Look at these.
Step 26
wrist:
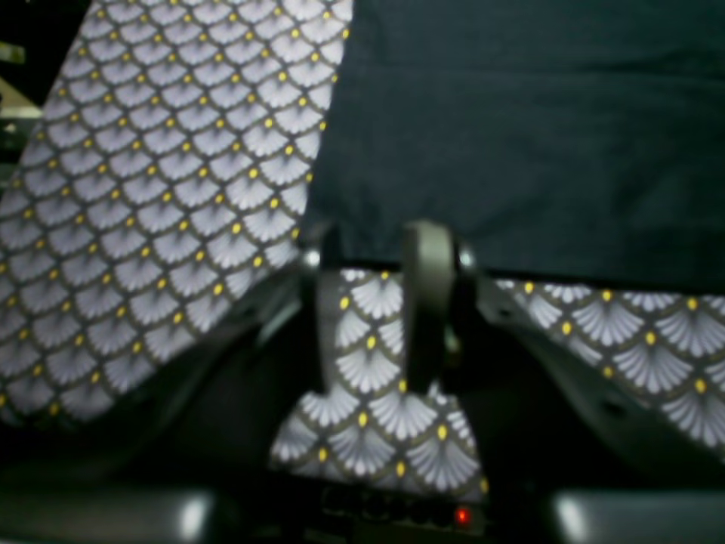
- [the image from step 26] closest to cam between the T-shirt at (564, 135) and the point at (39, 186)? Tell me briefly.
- The T-shirt at (564, 135) is the nearer one.
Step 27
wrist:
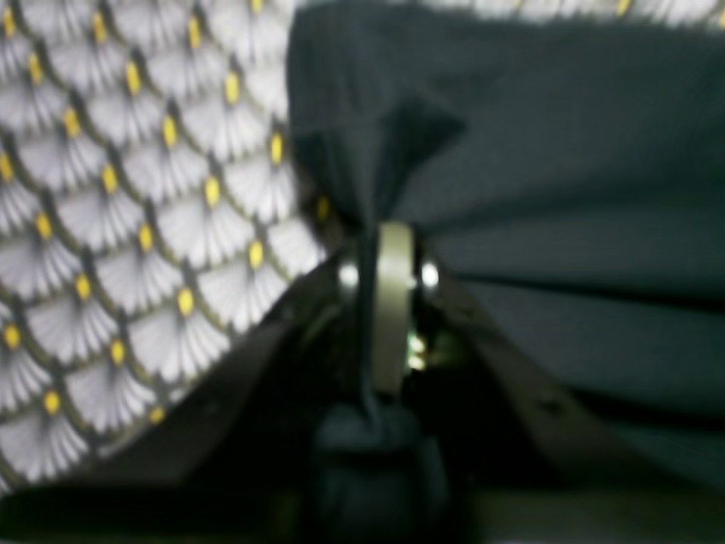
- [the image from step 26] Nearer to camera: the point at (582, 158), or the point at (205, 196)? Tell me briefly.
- I'd say the point at (582, 158).
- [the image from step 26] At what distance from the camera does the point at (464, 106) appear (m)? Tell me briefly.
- Somewhere near 0.262 metres.
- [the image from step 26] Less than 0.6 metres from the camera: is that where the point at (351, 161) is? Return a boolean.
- true
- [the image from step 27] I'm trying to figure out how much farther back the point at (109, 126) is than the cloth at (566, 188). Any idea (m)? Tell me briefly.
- Around 0.025 metres deeper.
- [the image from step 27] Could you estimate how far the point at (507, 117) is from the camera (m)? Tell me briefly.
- About 0.136 metres from the camera.
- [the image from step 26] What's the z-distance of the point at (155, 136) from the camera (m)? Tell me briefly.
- It's roughly 0.299 metres from the lens.
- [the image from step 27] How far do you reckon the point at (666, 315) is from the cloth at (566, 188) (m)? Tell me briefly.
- roughly 0.049 metres
